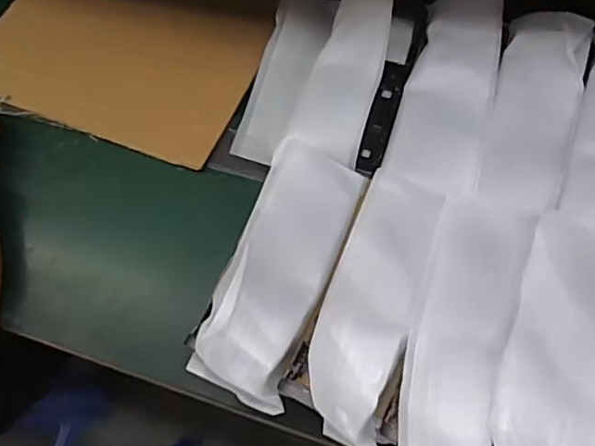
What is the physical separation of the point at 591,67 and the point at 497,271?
252 mm

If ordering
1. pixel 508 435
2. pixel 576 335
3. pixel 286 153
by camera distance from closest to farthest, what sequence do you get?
pixel 508 435 → pixel 576 335 → pixel 286 153

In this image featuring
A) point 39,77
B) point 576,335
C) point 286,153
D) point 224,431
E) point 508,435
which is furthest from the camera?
point 224,431

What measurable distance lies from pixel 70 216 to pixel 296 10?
1.333ft

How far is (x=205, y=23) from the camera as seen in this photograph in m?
0.888

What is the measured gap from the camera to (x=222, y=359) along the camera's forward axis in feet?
1.556

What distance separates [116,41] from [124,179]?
0.234 meters

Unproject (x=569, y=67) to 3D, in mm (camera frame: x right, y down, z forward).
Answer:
(283, -164, 576)

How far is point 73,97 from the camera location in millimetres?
819

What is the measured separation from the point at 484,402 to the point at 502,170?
22.9 cm

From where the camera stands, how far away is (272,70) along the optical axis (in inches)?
28.32

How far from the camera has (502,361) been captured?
18.84 inches

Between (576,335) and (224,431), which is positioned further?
(224,431)

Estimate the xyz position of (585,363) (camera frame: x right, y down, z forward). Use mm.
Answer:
(241, 116, 488)

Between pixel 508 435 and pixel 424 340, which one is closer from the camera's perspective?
pixel 508 435

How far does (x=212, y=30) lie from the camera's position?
0.887m

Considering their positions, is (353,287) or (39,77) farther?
(39,77)

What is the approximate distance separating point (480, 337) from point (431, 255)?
8.4 centimetres

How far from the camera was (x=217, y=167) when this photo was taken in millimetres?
737

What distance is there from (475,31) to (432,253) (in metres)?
0.264

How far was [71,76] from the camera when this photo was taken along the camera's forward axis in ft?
2.719

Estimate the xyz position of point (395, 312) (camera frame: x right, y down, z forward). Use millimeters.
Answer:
(88, 78, 516)

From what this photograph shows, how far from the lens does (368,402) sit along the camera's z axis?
475 mm
